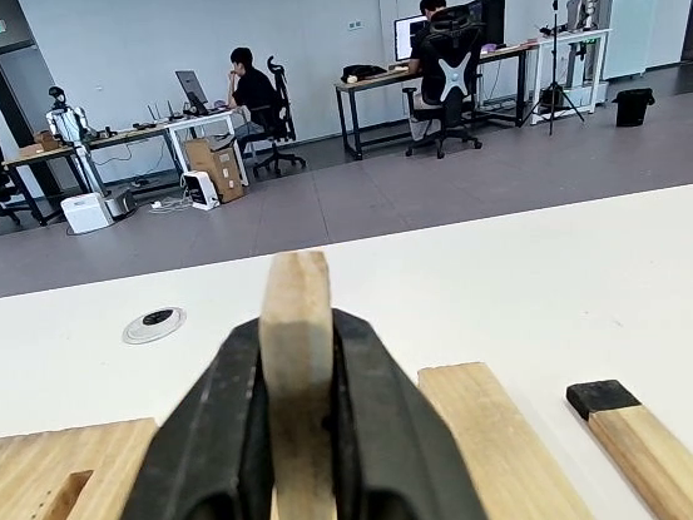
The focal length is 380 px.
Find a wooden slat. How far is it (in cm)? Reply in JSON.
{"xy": [674, 484], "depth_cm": 14.4}
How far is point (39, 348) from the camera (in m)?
0.367
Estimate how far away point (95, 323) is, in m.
0.380
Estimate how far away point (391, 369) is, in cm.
6.8
